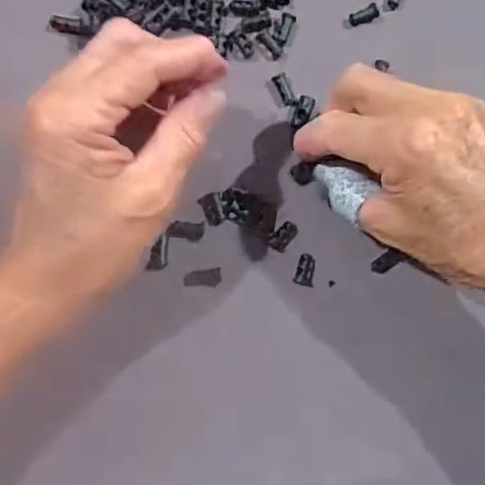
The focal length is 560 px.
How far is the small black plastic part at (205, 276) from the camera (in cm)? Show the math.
Endpoints: (183, 281), (221, 276)
True span ≈ 2.1 cm
Apparent span = √((221 − 183)² + (281 − 276)²) = 38 px
Depth = focal length × true span ÷ apparent span = 560 × 2.1 ÷ 38 = 30.9 cm
